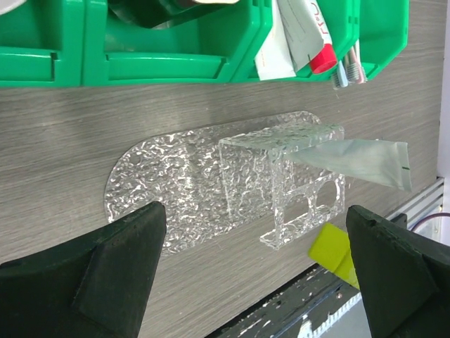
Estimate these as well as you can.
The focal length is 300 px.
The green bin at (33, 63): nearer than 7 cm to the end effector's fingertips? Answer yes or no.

no

